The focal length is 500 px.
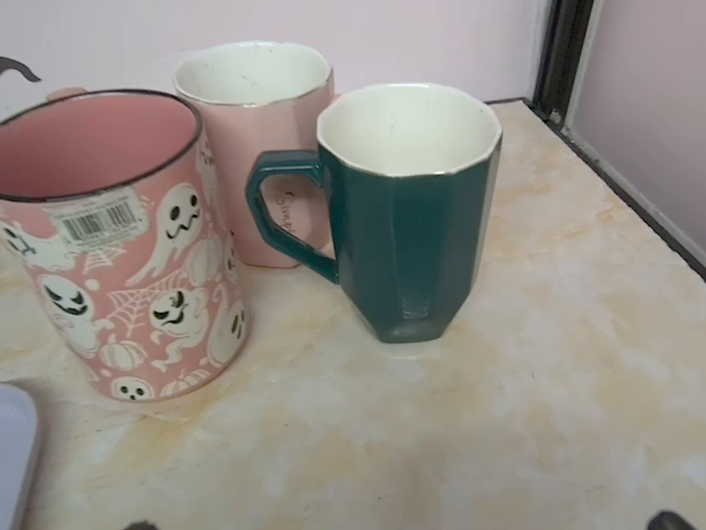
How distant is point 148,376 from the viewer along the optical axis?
0.25 m

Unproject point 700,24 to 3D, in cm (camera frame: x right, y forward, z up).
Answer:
(27.1, 36.0, 17.4)

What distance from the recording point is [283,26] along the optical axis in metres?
0.46

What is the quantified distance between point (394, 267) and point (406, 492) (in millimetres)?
95

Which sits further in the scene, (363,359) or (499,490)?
(363,359)

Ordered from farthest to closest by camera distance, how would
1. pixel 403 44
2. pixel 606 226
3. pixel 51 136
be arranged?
pixel 403 44 > pixel 606 226 > pixel 51 136

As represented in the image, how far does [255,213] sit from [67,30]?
0.30 meters

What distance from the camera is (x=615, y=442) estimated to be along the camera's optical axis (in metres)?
0.23

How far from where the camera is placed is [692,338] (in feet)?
0.89

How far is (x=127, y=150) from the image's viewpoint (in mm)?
265

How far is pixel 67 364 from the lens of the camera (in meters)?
0.29

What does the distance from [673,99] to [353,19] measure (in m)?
0.29

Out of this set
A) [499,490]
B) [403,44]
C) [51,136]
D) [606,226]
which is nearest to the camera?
[499,490]

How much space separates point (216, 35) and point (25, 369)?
0.984 ft

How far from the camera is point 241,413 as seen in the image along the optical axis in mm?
258

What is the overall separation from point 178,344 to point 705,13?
1.400 ft

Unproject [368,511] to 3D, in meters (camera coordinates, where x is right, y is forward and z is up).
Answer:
(0.008, 0.218, -0.100)

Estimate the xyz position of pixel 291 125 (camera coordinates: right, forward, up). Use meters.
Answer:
(-0.030, 0.260, 0.067)

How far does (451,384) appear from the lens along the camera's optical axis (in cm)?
26.2

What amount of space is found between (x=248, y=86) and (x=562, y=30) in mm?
350

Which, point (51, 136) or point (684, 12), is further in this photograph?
point (684, 12)

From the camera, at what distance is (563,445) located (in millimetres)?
232

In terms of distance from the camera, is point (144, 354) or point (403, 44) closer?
point (144, 354)
